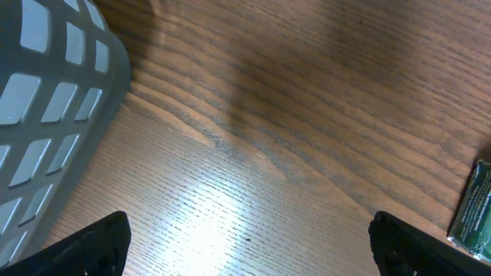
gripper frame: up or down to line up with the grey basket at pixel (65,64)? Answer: Go up.
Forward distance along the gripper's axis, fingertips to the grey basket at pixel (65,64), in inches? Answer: 2 in more.
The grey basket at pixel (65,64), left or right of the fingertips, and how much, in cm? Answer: It comes to 9 cm left.
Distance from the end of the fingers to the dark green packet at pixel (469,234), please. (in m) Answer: roughly 0.18 m
